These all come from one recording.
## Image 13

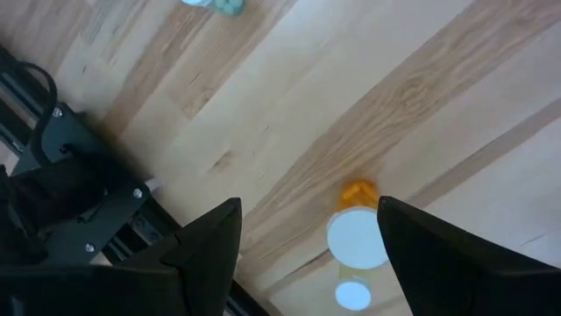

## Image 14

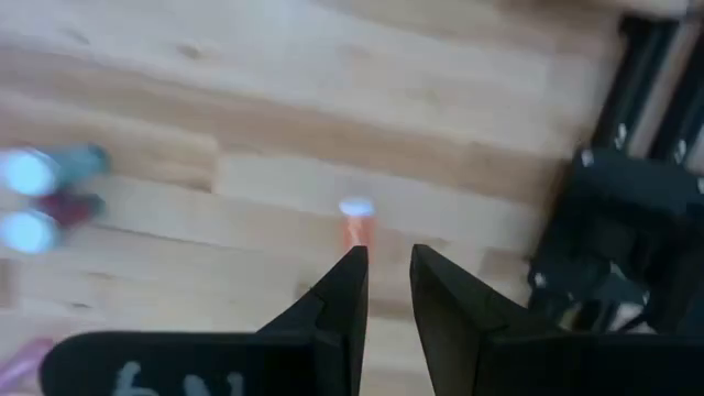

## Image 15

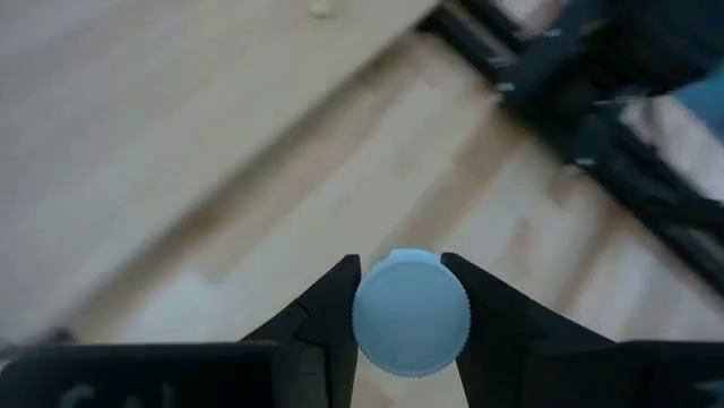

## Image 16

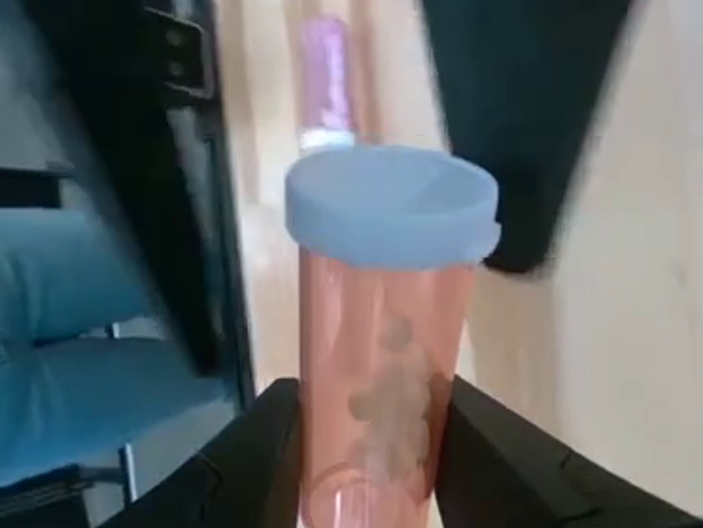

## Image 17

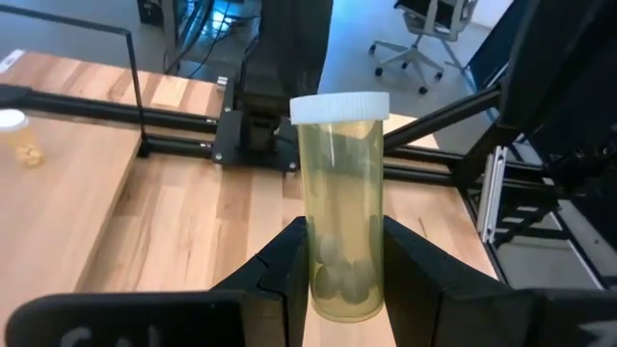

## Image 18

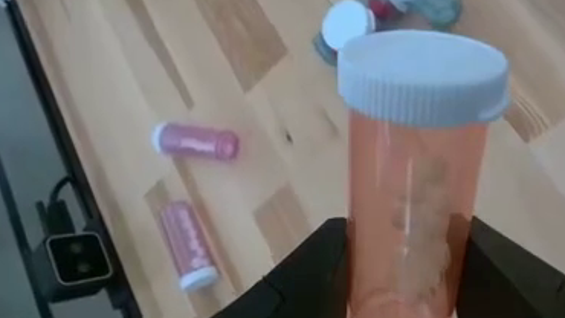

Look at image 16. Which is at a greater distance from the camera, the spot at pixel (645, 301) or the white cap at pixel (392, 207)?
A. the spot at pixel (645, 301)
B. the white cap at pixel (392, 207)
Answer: A
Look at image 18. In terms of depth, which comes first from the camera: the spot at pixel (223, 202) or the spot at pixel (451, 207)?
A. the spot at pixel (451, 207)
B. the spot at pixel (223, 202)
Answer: A
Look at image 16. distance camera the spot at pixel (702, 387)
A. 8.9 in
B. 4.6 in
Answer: A
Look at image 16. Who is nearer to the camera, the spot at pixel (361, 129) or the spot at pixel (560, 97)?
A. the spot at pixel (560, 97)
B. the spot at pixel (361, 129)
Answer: A
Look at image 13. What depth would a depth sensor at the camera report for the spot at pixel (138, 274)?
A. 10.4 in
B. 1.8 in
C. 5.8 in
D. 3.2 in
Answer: B
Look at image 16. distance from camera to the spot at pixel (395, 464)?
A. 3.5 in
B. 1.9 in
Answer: A
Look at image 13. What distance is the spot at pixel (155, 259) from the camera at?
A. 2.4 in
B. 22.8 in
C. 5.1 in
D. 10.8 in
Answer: A
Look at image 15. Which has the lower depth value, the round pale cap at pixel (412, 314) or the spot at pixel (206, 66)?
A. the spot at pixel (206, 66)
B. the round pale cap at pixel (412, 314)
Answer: B
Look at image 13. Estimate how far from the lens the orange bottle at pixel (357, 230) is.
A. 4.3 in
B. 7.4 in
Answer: B
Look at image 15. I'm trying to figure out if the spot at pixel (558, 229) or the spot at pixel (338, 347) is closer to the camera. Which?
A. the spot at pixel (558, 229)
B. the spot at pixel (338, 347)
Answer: B
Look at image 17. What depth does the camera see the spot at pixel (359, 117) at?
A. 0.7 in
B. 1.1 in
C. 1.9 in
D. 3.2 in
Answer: D
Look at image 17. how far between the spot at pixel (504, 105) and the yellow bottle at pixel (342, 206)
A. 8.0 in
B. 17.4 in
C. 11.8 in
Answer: B
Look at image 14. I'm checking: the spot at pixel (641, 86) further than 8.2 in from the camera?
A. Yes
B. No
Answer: A
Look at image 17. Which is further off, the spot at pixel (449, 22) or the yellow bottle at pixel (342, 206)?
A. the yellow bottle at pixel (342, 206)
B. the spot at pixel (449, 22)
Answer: B
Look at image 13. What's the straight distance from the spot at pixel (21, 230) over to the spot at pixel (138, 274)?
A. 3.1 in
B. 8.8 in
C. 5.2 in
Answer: B
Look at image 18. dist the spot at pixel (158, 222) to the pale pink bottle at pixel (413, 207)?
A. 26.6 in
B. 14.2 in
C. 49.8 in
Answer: B
